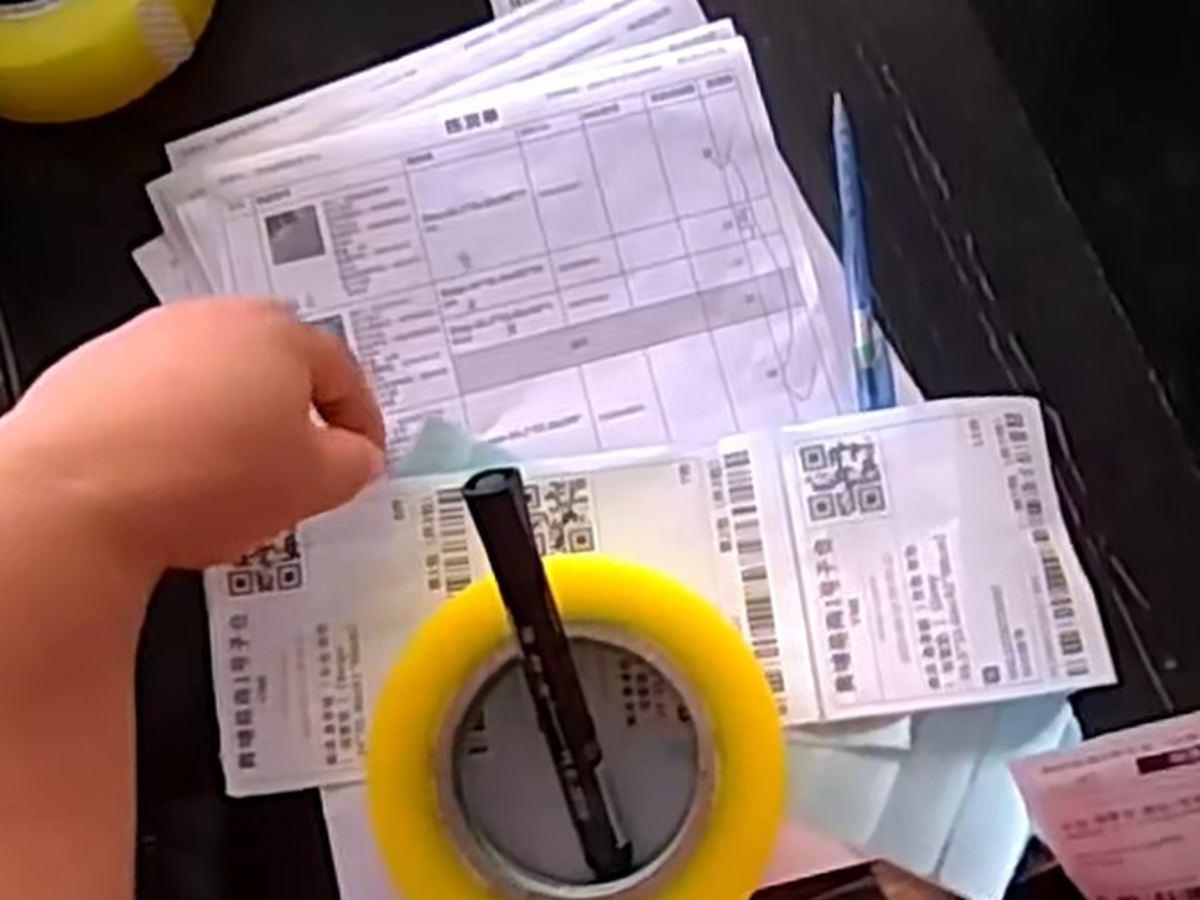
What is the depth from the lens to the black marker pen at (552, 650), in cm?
40.2
